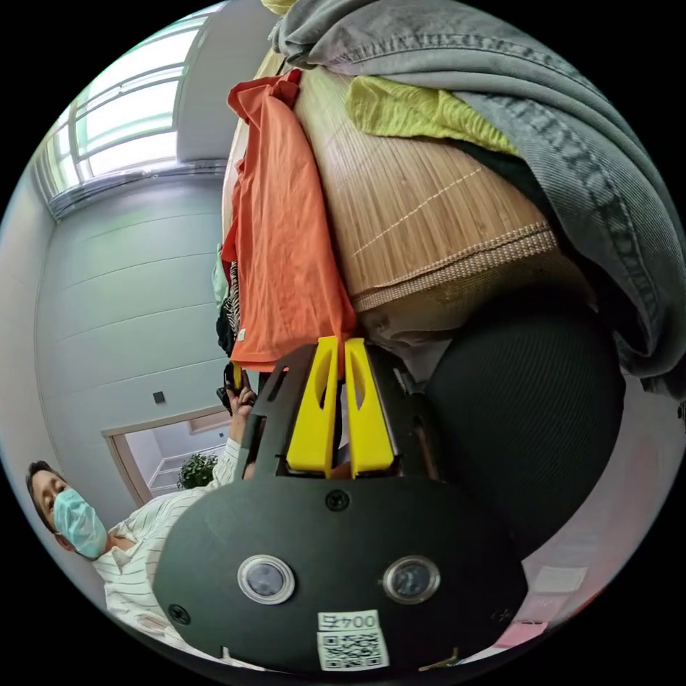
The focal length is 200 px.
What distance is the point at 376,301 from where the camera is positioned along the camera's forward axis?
134 millimetres

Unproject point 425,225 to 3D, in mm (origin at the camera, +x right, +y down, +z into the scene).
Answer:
(43, -62, 91)

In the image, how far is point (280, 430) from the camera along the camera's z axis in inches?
2.66

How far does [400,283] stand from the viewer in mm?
114

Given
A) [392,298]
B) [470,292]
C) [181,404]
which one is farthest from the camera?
[181,404]

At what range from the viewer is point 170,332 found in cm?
144.4

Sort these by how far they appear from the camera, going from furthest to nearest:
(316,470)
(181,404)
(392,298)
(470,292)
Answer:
1. (181,404)
2. (392,298)
3. (470,292)
4. (316,470)

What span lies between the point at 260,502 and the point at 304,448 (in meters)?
0.02

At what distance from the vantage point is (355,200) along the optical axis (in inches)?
5.13

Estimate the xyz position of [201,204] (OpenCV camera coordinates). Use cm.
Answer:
(-156.4, -153.6, 159.7)

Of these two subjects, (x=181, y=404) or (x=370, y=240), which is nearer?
(x=370, y=240)

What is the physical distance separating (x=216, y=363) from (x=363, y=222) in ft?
6.39

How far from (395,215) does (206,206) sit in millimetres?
2601

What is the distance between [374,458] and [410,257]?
0.10 meters

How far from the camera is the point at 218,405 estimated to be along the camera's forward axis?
5.306 feet

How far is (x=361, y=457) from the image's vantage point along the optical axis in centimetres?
6.0

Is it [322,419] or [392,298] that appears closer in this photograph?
[322,419]

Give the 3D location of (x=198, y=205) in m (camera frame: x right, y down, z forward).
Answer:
(-1.592, -1.525, 1.581)

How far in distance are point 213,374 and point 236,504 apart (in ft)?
6.51

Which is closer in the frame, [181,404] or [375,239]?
[375,239]

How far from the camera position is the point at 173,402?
4.614ft

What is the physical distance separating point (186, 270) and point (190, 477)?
261.1cm

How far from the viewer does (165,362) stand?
140.0 centimetres
